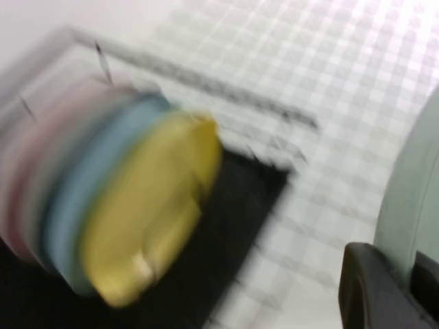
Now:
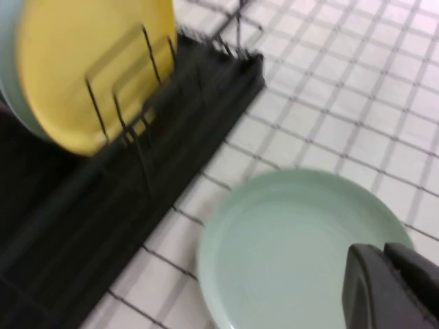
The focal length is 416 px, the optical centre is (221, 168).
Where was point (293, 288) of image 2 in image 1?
out of view
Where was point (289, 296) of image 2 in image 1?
out of view
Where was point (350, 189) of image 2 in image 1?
hidden
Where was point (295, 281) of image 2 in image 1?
out of view
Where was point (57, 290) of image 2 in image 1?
out of view
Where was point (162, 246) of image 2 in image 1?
out of view
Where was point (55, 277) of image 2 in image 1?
out of view
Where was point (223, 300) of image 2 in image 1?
out of view
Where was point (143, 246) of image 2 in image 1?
out of view
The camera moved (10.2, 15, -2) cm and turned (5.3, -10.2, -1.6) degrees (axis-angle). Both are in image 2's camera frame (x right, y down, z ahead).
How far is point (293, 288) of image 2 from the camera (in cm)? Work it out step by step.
Same point in image 1: out of view, so can't triangulate
Estimated depth ≈ 35.9 cm
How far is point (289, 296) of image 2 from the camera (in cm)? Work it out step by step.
Same point in image 1: out of view, so can't triangulate
Estimated depth ≈ 35.5 cm
